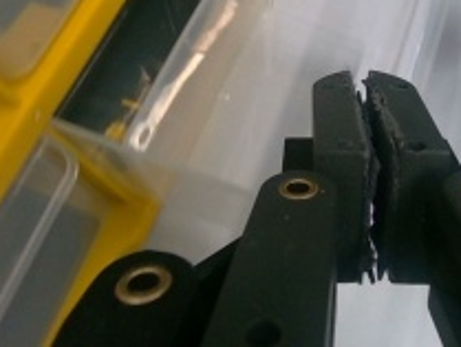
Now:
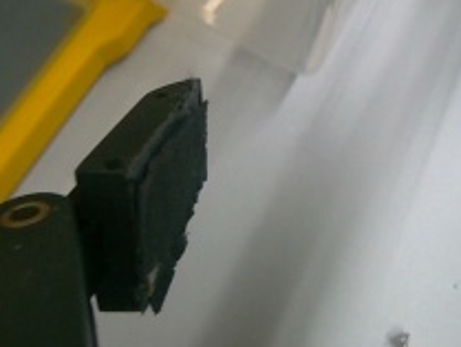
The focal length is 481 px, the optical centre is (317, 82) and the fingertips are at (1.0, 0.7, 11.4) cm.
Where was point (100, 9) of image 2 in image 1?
[111, 213]
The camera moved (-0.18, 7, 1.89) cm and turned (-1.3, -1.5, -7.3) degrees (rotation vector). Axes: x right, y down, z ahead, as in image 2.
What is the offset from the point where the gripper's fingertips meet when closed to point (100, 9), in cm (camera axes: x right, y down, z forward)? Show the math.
Match in image 1: (111, 213)
Lens distortion: small
With the camera's turn undone = (111, 213) rotated by (1.3, 1.5, 7.3) degrees = (113, 174)
Shift in y = 174 - 9 = 165 px
Pixels from centre = 174 - 82 = 92 px
Depth = (focal length · move down - pixels from centre · move ahead) / shift = (481 · 7 - 92 · 1.89) / 165 = (3367 - 173.88) / 165 = 3193.12 / 165 = 19.4 cm
Right of the camera = (x - centre x) · depth / focal length = (100 - 317) · 19.4 / 481 = -8.8 cm
Down from the camera = (y - centre y) · depth / focal length = (9 - 82) · 19.4 / 481 = -2.9 cm
From the fingertips = (right, down, depth) - fingertips = (-8.8, -2.9, 19.4) - (1.0, 0.7, 11.4) = (-9.8, -3.6, 8.0) cm
Would the fingertips close on that exact spot? no
